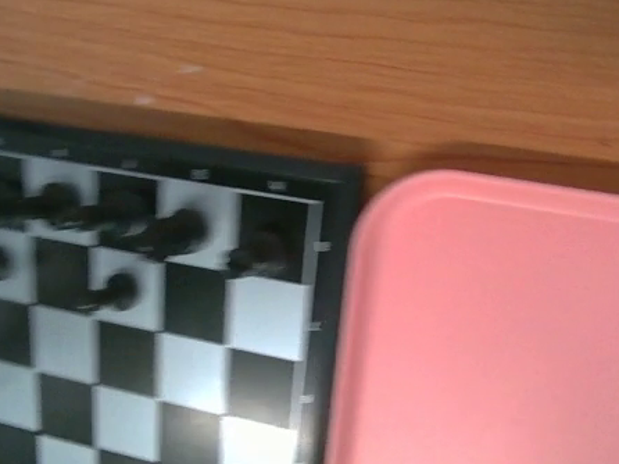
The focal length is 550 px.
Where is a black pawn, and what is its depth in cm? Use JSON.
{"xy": [118, 293], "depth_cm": 22.0}
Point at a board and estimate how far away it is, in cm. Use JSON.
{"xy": [108, 411], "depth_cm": 24.5}
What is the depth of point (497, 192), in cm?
19.5
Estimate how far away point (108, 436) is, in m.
0.249
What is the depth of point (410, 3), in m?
0.194
